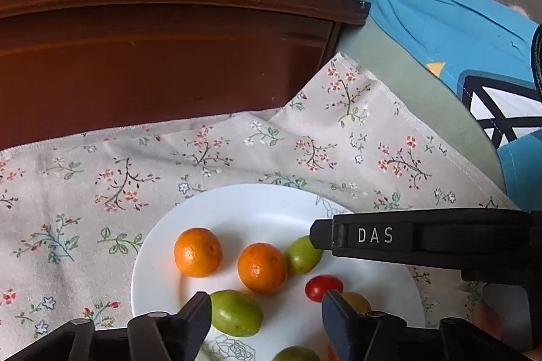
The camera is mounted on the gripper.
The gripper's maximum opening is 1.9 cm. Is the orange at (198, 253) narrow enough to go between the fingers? nope
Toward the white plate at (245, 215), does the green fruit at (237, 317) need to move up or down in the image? up
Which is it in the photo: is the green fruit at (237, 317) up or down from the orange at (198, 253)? down
